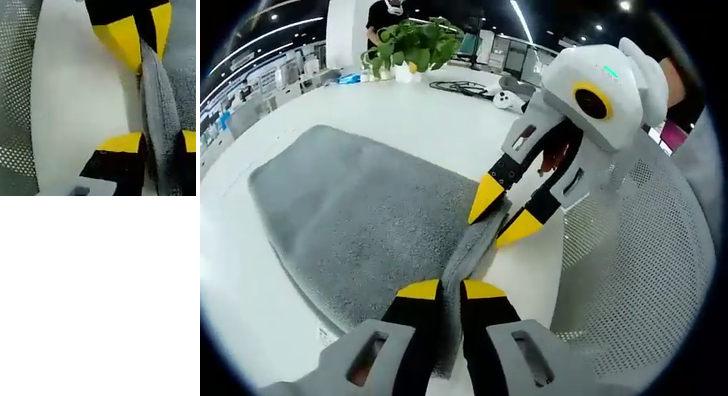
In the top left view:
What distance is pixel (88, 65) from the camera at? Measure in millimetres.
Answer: about 159 mm
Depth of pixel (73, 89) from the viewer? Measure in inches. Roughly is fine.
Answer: about 6 in
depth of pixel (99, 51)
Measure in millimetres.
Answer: about 163 mm
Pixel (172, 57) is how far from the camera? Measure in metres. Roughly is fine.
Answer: about 0.14 m
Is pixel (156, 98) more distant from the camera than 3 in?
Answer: yes
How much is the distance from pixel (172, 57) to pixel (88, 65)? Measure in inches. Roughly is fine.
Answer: about 3 in
